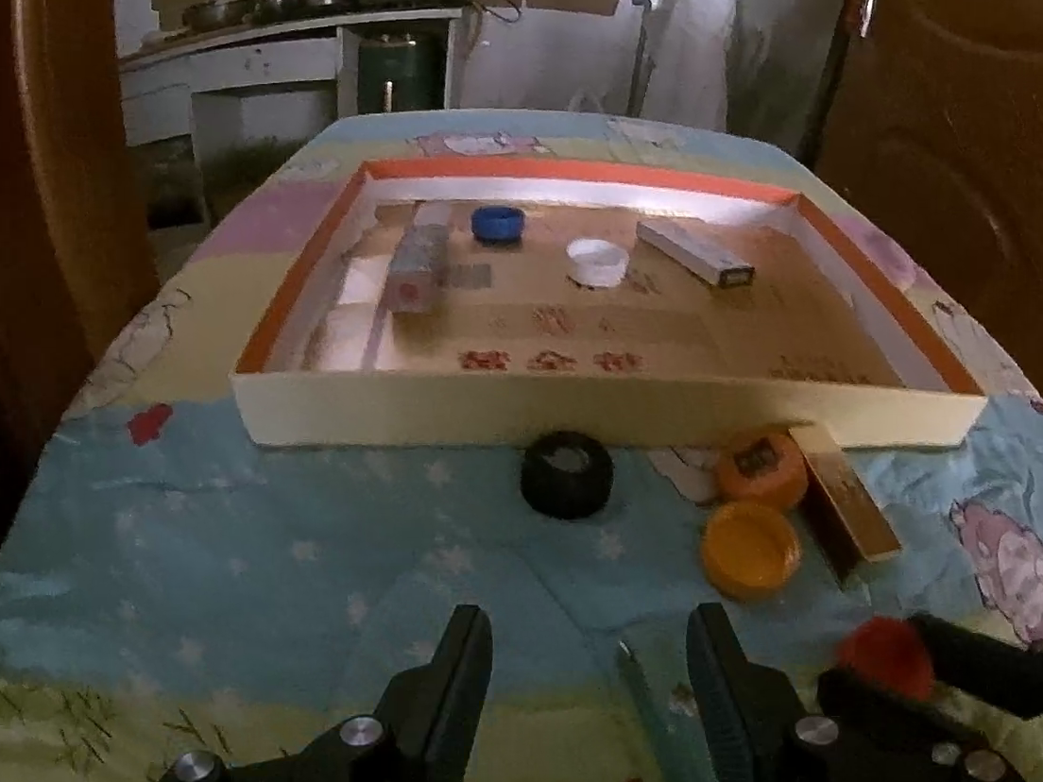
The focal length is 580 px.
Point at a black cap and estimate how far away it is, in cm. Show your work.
Position in the image: (568, 473)
Edges: (520, 476), (613, 476)
Span in the image = 613 − 520 = 93 px
True span ≈ 3.0 cm
Depth = focal length × true span / span in the image = 580 × 3.0 / 93 = 18.7 cm
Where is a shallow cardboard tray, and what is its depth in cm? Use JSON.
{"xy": [601, 410], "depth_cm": 19.2}
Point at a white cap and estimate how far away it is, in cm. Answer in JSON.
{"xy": [598, 261], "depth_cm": 27.2}
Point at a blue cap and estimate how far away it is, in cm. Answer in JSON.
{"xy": [497, 223], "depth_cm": 29.4}
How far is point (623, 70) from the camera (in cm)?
172.5
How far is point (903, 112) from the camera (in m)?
0.736
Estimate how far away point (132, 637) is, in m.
0.125
